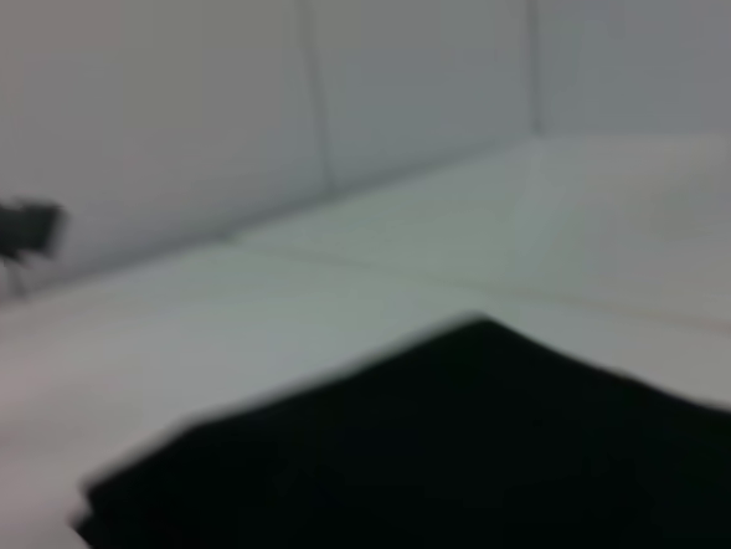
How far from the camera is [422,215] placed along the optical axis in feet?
2.505

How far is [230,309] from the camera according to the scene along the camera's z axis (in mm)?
567

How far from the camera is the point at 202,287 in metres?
0.636

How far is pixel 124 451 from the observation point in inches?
15.10

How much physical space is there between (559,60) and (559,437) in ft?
2.911

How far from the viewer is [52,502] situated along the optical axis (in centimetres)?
34.7

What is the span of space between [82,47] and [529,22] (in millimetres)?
656

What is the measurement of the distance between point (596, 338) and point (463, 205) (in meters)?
0.365

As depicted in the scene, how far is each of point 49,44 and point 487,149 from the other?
0.590 metres

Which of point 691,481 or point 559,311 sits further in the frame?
point 559,311

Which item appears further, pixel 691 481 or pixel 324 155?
pixel 324 155

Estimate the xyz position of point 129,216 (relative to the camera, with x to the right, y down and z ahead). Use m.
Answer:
(-0.263, -0.064, 0.843)

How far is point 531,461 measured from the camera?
0.319 m

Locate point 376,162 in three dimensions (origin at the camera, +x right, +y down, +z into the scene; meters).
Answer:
(0.016, -0.156, 1.043)

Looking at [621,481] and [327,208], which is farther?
[327,208]

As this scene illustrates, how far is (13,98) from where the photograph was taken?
74.7 centimetres

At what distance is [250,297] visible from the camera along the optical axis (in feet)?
1.937

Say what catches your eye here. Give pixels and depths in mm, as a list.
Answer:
- black shirt (461,466): 323 mm
